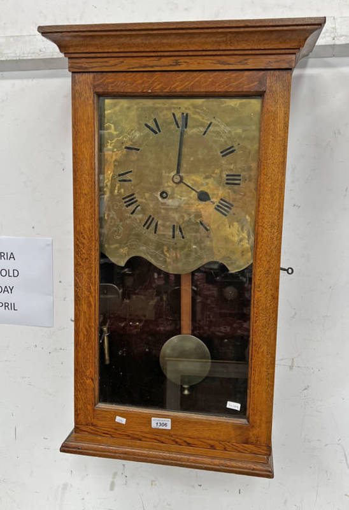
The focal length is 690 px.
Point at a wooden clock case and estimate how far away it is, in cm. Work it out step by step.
Pixel: (181, 75)
Opposite edges: (175, 464), (188, 24)
Size in pixels = √((188 − 175)² + (464 − 24)²) = 440 px
Real size ≈ 80.0 cm
Depth = focal length × real size ÷ size in pixels = 690 × 80.0 ÷ 440 = 125.5 cm
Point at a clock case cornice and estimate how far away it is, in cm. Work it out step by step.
Pixel: (185, 45)
Opposite edges: (42, 35), (315, 43)
Size in pixels = √((315 − 42)² + (43 − 35)²) = 273 px
Real size ≈ 48.0 cm
Depth = focal length × real size ÷ size in pixels = 690 × 48.0 ÷ 273 = 121.3 cm
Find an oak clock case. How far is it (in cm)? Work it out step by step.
Pixel: (179, 234)
Opposite edges: (172, 464), (185, 24)
Size in pixels = √((185 − 172)² + (464 − 24)²) = 440 px
Real size ≈ 82.4 cm
Depth = focal length × real size ÷ size in pixels = 690 × 82.4 ÷ 440 = 129.2 cm
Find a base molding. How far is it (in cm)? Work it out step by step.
Pixel: (165, 456)
Opposite edges: (64, 443), (272, 470)
Size in pixels = √((272 − 64)² + (470 − 443)²) = 210 px
Real size ≈ 40.2 cm
Depth = focal length × real size ÷ size in pixels = 690 × 40.2 ÷ 210 = 132.1 cm
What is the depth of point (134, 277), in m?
1.342
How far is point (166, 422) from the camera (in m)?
1.322
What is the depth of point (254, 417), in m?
1.291
